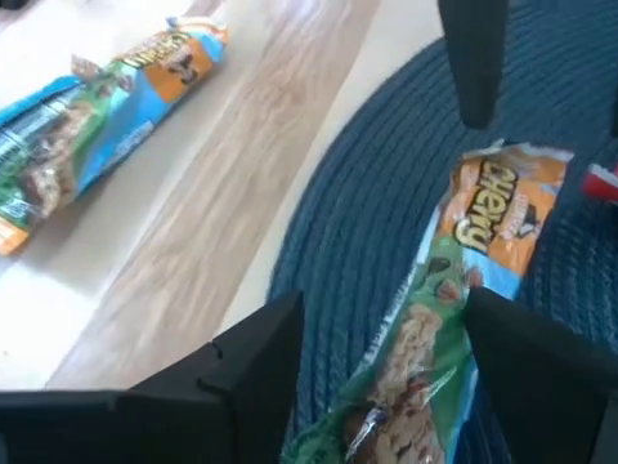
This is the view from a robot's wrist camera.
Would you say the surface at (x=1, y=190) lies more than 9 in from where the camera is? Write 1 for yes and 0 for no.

0

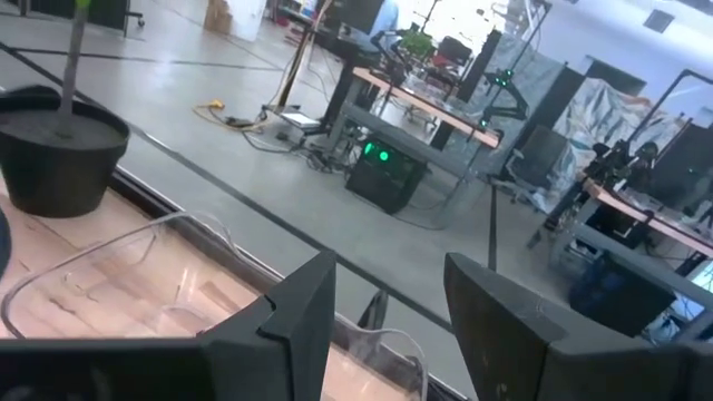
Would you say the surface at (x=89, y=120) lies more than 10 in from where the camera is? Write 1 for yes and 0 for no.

1

